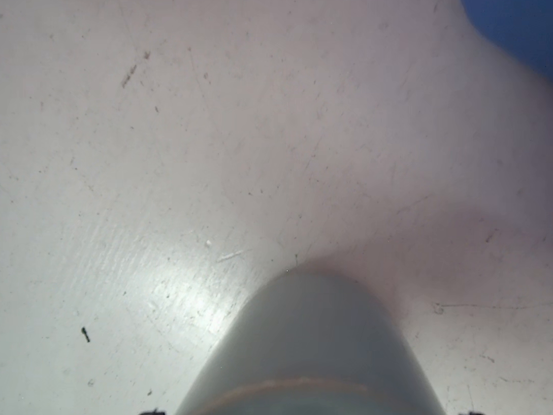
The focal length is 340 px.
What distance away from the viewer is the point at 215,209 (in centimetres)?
15.7

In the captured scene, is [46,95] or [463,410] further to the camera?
[46,95]

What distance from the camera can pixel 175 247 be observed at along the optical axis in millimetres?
160

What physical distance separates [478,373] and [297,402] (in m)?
0.127

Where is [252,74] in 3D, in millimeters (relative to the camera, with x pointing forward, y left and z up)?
(151, 9, 51)

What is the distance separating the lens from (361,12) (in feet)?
0.468

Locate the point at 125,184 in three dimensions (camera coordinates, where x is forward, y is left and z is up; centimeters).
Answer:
(16.3, 6.6, 0.9)

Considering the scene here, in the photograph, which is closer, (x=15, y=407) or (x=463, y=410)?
(x=463, y=410)

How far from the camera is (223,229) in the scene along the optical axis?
0.156 m

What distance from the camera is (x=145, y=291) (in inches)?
6.44

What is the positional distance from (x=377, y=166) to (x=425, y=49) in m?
0.048

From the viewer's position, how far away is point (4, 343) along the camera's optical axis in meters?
0.176

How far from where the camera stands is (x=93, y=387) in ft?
0.559

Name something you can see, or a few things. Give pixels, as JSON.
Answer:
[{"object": "grey canister", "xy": [306, 347]}]

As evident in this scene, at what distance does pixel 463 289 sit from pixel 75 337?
18.1cm

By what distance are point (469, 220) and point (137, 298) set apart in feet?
0.503

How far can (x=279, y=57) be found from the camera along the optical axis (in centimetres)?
14.9
